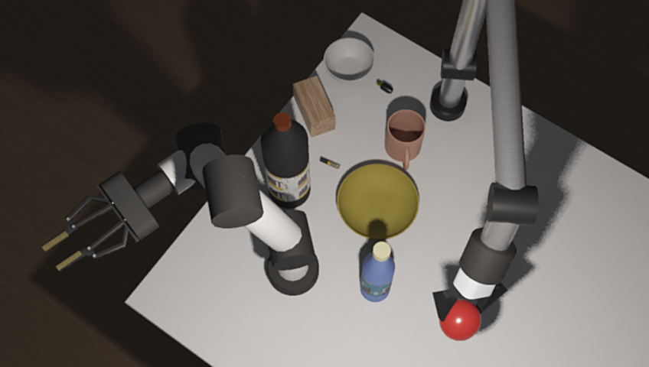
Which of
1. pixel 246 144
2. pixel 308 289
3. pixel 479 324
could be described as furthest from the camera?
pixel 246 144

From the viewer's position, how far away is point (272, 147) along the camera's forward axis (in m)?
1.520

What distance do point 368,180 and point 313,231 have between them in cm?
15.8

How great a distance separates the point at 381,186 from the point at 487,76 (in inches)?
51.00

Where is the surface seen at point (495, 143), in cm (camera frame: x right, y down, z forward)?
(25.2, -5.9, 124.7)

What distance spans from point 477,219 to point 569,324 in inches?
10.78

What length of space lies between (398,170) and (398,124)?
11.2 cm

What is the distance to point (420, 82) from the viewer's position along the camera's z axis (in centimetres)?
186.2

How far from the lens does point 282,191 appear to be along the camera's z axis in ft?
5.455

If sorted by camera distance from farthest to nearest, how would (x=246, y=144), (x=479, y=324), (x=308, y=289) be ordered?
(x=246, y=144) → (x=308, y=289) → (x=479, y=324)

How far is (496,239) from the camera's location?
49.24 inches

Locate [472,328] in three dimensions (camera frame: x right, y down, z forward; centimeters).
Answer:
(23.3, 22.9, 133.3)

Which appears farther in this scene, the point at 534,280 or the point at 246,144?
the point at 246,144

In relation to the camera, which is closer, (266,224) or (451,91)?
(266,224)

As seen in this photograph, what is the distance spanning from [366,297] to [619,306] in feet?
1.634

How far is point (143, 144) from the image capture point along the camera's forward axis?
2.816 meters

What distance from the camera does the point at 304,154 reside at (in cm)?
155.2

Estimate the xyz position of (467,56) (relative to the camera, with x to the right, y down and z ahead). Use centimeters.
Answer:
(27.4, -24.1, 161.3)

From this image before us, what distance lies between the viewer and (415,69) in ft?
6.156

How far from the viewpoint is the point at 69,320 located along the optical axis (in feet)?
8.465

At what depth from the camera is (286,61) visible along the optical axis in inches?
115.82

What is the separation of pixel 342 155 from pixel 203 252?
0.355 metres

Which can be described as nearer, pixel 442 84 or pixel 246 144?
pixel 442 84
